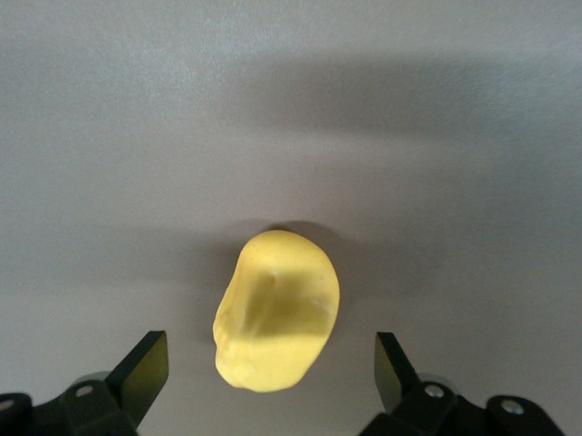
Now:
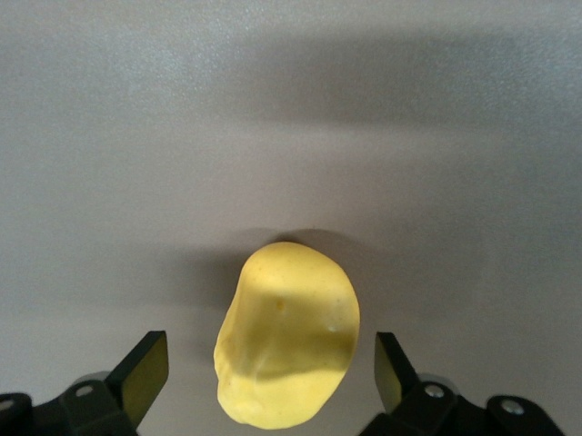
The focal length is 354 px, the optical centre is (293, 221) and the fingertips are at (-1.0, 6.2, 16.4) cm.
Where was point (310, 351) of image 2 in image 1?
[297, 320]
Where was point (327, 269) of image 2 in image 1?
[314, 252]
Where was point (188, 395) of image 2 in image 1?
[187, 373]
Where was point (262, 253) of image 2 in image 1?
[258, 238]
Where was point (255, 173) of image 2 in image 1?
[254, 171]
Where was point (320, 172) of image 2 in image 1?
[309, 172]
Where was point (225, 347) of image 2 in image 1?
[223, 319]
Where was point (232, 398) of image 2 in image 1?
[229, 361]
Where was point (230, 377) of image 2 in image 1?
[228, 343]
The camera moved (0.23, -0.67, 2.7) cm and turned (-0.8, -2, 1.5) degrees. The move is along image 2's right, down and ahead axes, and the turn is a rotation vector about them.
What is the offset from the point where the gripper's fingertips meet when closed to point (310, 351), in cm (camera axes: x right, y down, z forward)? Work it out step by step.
Match in image 1: (297, 320)
Lens distortion: small
Corrected for the turn = (297, 320) rotated by (0.8, 2, -1.5) degrees = (312, 315)
Parallax in y = 315 − 351 = -36 px
Pixels from centre = 315 − 221 = 94 px
Depth = (focal length × move down − pixels from centre × move ahead) / parallax = (354 × (-0.67) − 94 × 2.7) / (-36) = (-237.18 − 253.8) / (-36) = -490.98 / (-36) = 13.6 cm
Right of the camera = (x − centre x) × depth / focal length = (310 − 293) × 13.6 / 354 = 0.7 cm
Down from the camera = (y − centre y) × depth / focal length = (351 − 221) × 13.6 / 354 = 5.0 cm
Offset = (right, down, depth) − fingertips = (0.7, 5.0, 13.6) − (-1.0, 6.2, 16.4) = (1.7, -1.2, -2.8) cm
Would the fingertips close on that exact spot? maybe
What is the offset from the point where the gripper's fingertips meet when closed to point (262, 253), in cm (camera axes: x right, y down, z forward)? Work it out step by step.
Match in image 1: (258, 238)
Lens distortion: small
Corrected for the turn = (258, 238) rotated by (0.8, 2, -1.5) degrees = (271, 234)
Parallax in y = 234 − 253 = -19 px
Pixels from centre = 234 − 221 = 13 px
Depth = (focal length × move down − pixels from centre × move ahead) / parallax = (354 × (-0.67) − 13 × 2.7) / (-19) = (-237.18 − 35.1) / (-19) = -272.28 / (-19) = 14.3 cm
Right of the camera = (x − centre x) × depth / focal length = (262 − 293) × 14.3 / 354 = -1.3 cm
Down from the camera = (y − centre y) × depth / focal length = (253 − 221) × 14.3 / 354 = 1.3 cm
Offset = (right, down, depth) − fingertips = (-1.3, 1.3, 14.3) − (-1.0, 6.2, 16.4) = (-0.3, -4.9, -2.1) cm
Would the fingertips close on that exact spot? no
